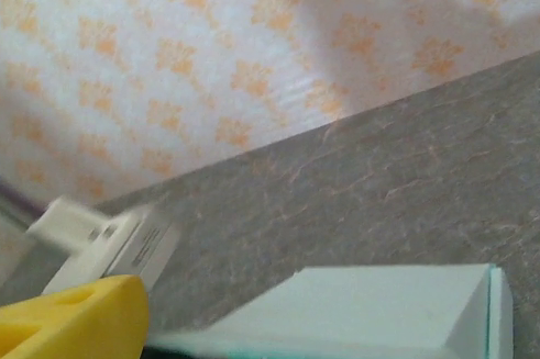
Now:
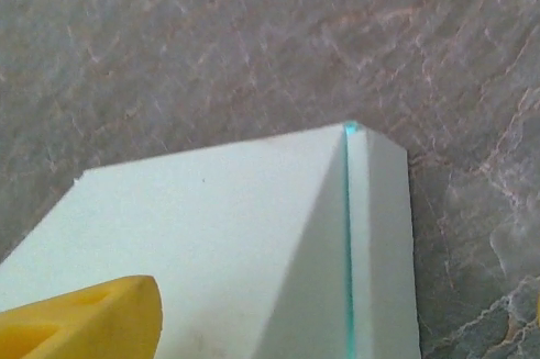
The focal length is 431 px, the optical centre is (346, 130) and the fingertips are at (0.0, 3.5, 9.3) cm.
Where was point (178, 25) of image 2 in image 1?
[355, 208]
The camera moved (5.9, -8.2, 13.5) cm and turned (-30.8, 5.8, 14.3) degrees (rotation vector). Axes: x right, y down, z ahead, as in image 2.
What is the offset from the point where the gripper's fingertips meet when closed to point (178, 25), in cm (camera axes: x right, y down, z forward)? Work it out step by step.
Match in image 1: (355, 208)
Lens distortion: small
Corrected for the turn = (355, 208) rotated by (30.8, -5.8, -14.3) degrees = (299, -28)
Disparity in x = 299 - 178 = 121 px
Pixels from centre = 299 - 346 = -47 px
Depth = (focal length × move right - pixels from centre × move ahead) / disparity = (431 × 5.9 - (-47) × 13.5) / 121 = (2542.9 - (-634.5)) / 121 = 3177.4 / 121 = 26.3 cm
Right of the camera = (x - centre x) × depth / focal length = (178 - 346) × 26.3 / 431 = -10.3 cm
Down from the camera = (y - centre y) × depth / focal length = (25 - 130) × 26.3 / 431 = -6.4 cm
From the fingertips = (right, down, depth) - fingertips = (-10.3, -6.4, 26.3) - (0.0, 3.5, 9.3) = (-10.3, -9.9, 17.0) cm
Is that point where the fingertips would close? no
